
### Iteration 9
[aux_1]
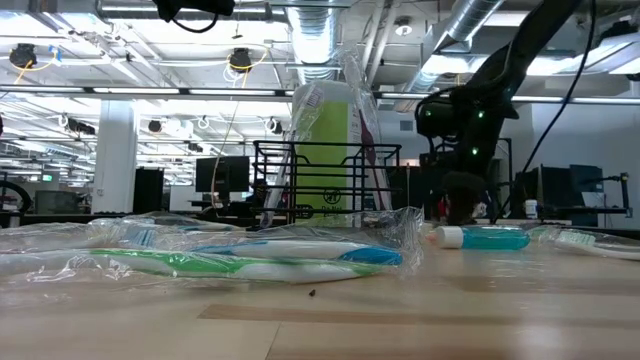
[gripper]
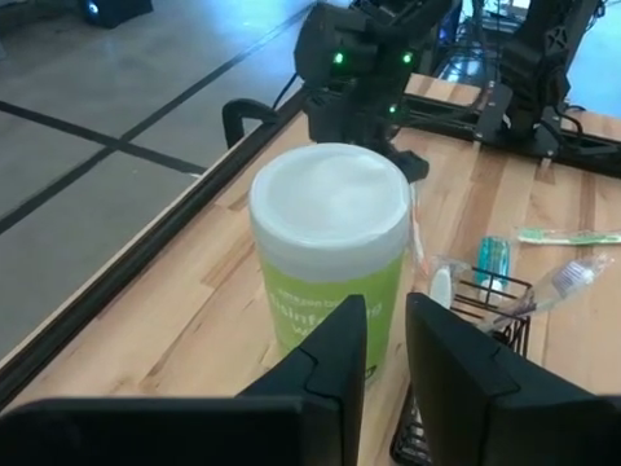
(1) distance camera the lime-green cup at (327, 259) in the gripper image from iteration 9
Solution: 24.3 centimeters

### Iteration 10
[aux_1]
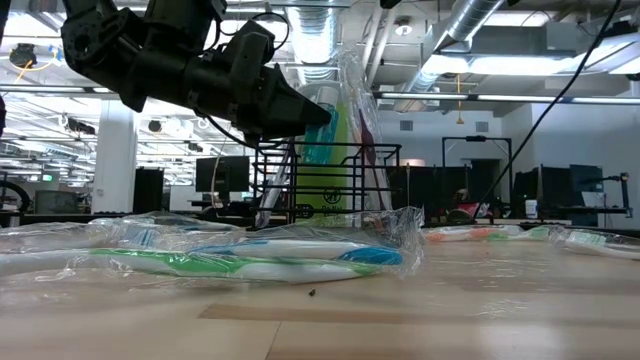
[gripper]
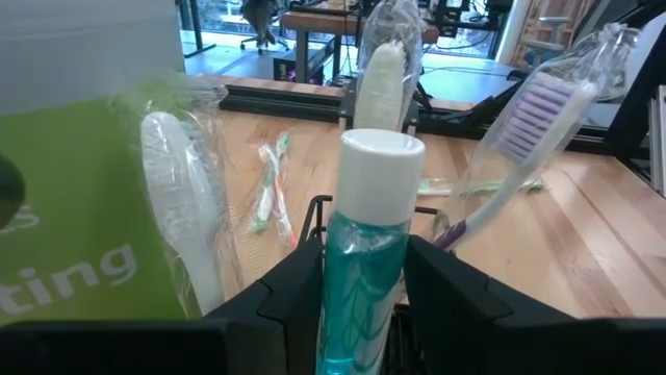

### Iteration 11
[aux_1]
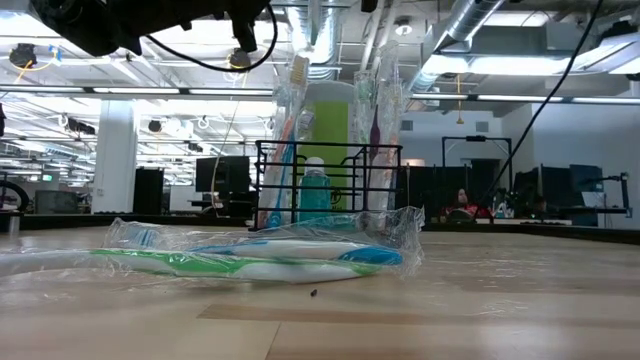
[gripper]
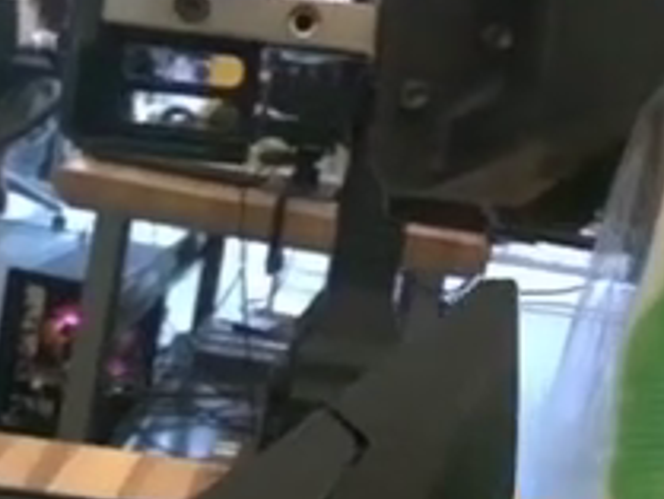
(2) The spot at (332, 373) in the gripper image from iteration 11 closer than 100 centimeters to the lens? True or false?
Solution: true
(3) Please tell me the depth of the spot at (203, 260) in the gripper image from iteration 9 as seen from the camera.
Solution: 51.7 centimeters
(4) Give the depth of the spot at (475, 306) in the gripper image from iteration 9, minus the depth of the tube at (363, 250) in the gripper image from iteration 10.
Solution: 35.5 centimeters
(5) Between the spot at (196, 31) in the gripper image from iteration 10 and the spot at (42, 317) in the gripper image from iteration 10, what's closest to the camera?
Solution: the spot at (42, 317) in the gripper image from iteration 10
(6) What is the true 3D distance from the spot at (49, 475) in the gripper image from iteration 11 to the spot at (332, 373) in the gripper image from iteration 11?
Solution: 25.8 centimeters
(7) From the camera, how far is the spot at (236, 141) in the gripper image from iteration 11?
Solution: 20.9 centimeters
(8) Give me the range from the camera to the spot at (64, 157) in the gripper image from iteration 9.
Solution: 222.4 centimeters
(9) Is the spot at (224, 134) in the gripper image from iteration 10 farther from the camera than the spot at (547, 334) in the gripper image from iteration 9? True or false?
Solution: true
